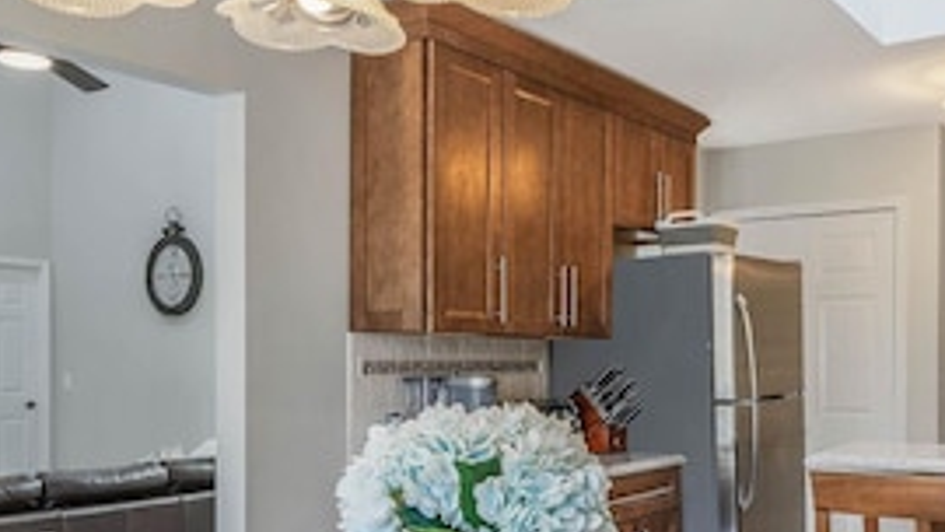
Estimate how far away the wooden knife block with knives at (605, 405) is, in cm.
446.5
